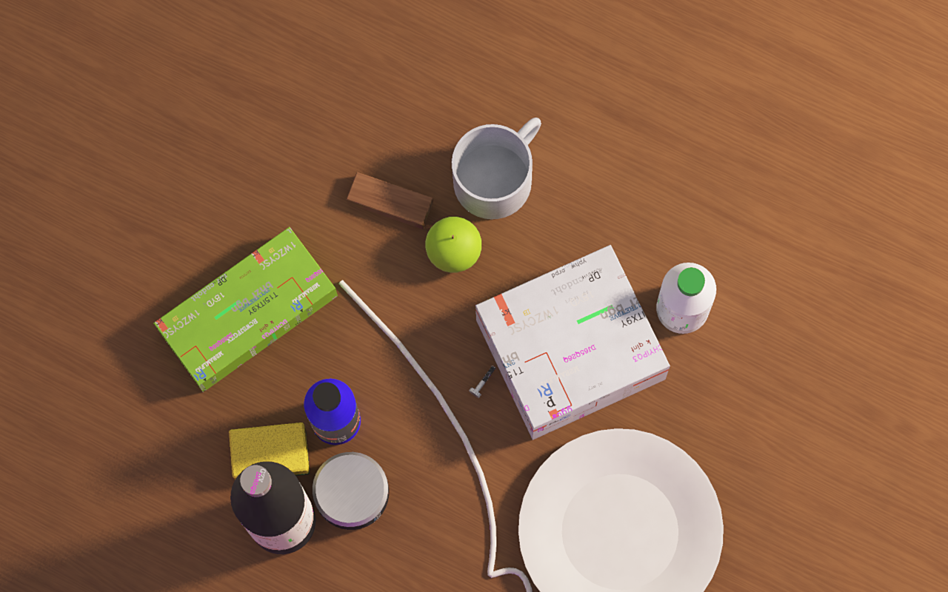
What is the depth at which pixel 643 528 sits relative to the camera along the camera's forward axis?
8.767 ft

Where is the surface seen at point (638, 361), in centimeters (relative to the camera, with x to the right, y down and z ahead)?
(18.4, 7.3, 264.1)

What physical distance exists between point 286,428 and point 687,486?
18.04 inches

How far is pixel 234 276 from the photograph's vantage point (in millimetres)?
2708

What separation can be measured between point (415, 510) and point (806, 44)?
0.722m

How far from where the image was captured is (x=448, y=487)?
2.690 m

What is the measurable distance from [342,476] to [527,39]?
0.571 m

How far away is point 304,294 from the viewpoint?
8.866ft

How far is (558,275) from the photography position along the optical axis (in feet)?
8.743

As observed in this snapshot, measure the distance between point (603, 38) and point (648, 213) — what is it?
8.74 inches

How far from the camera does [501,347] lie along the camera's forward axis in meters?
2.647

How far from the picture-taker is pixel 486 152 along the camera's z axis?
2.777 m

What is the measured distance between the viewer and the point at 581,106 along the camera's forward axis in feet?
9.162

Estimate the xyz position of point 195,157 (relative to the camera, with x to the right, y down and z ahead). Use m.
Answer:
(-0.328, -0.162, 2.784)

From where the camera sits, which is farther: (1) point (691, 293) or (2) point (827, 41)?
(2) point (827, 41)

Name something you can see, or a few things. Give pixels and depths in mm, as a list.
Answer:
- mug (494, 169): 2772 mm
- plate (621, 517): 2675 mm
